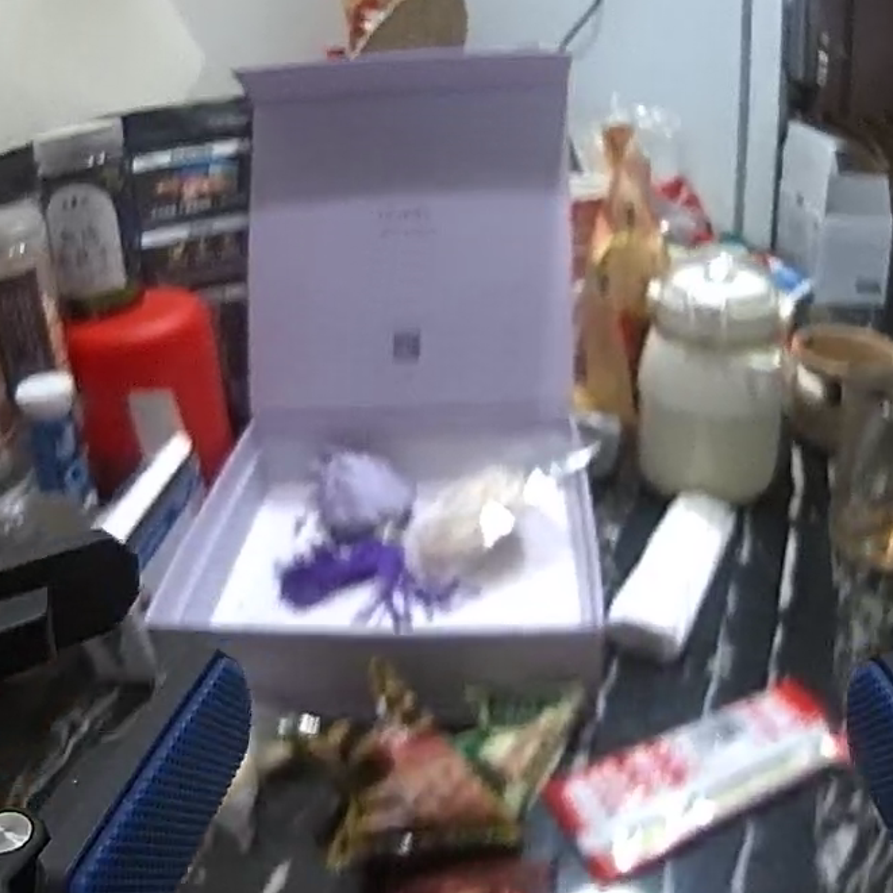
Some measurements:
To slide the white jar toward the centre of the photo, which side of it should you push on, left or right?
Answer: right
Hooking the white jar and towing it rightward across the picture would take it which way, away from the centre or toward the centre?
Answer: away from the centre
Sorting items by how far they are from the camera, farthest first, does the long red-white packet at (x=668, y=789) come after the white jar?
Answer: yes
